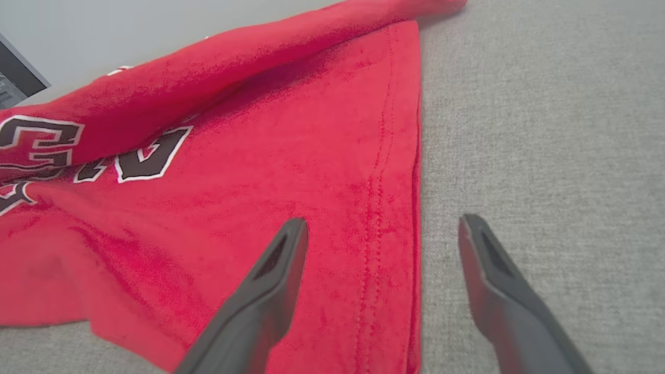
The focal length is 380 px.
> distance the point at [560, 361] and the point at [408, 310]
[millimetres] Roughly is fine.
52 mm
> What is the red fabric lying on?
The red fabric is lying on a grey, woven-looking surface.
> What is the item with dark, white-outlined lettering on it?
A red garment, likely a shirt.
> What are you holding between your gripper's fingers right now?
Nothing; the fingers are open.
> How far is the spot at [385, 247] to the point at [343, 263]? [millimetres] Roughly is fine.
16 mm
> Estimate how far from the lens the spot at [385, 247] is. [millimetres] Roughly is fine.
125 mm
